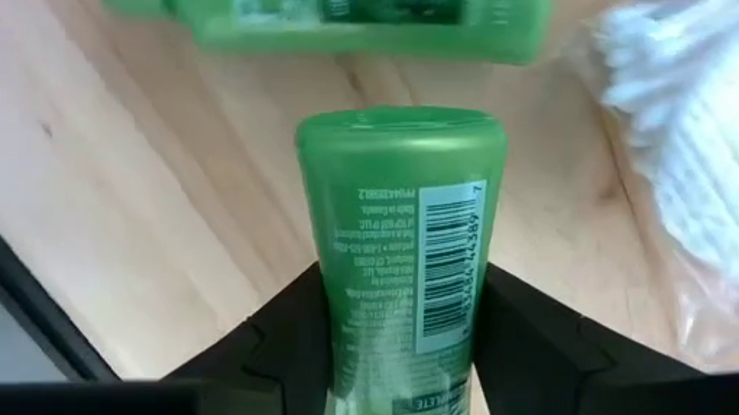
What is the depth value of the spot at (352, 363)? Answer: around 84mm
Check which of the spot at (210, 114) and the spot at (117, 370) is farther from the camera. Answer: the spot at (117, 370)
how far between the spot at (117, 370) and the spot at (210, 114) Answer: around 107mm
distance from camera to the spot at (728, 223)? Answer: around 107mm
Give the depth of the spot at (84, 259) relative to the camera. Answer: around 156mm
